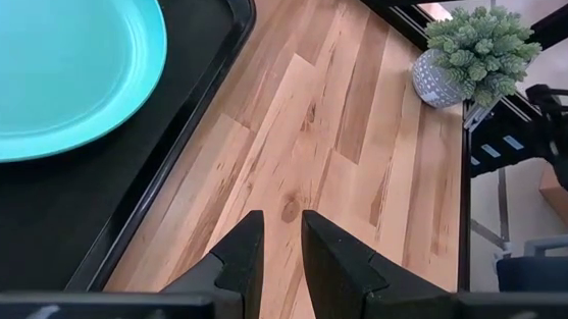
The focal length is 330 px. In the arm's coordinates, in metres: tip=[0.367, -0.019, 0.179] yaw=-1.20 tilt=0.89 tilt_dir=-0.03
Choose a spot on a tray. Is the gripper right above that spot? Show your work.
Tray: pixel (35, 220)
Where the gripper would land: (166, 284)
Gap right in the image ≈ -0.101 m
Gap up in the image ≈ 0.039 m
Image right, in the arm's axes = (cos(yaw), sin(yaw)) = (cos(-1.20), sin(-1.20)) = (0.362, -0.932)
Image up, in the arm's axes = (-sin(yaw), cos(yaw)) = (0.932, 0.362)
Move = gap right * image right + gap up * image up = -0.101 * (0.362, -0.932) + 0.039 * (0.932, 0.362) = (0.000, 0.108) m
Goal = tip + move = (0.367, -0.019) + (0.000, 0.108) = (0.367, 0.089) m
Length of the move = sqrt(0.000^2 + 0.108^2) = 0.108 m
Lined up (within 0.02 m)? 0.108 >= 0.02, so no
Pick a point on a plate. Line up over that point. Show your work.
Plate: pixel (46, 49)
Where the gripper would land: (166, 284)
Gap right in the image ≈ -0.128 m
Gap up in the image ≈ 0.184 m
Image right, in the arm's axes = (cos(yaw), sin(yaw)) = (cos(-1.20), sin(-1.20)) = (0.362, -0.932)
Image up, in the arm's axes = (-sin(yaw), cos(yaw)) = (0.932, 0.362)
Move = gap right * image right + gap up * image up = -0.128 * (0.362, -0.932) + 0.184 * (0.932, 0.362) = (0.125, 0.186) m
Goal = tip + move = (0.367, -0.019) + (0.125, 0.186) = (0.492, 0.167) m
Length of the move = sqrt(0.125^2 + 0.186^2) = 0.224 m
Lined up before moving (within 0.02 m)? 0.224 >= 0.02, so no
